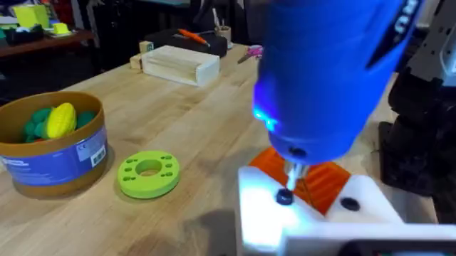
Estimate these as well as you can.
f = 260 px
Which is closer to where the photo was taken from, the counter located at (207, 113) or the lime-green disc? Use a full sentence. Between the counter and the lime-green disc, the one that comes first in depth is the lime-green disc.
Which is closer to where the photo was taken from, the screwdriver or the bucket? Use a full sentence. Between the screwdriver and the bucket, the one that comes first in depth is the screwdriver.
What gripper opening do I need for the lime-green disc in inches? Tell me briefly. The true width of the lime-green disc is 3.3 in.
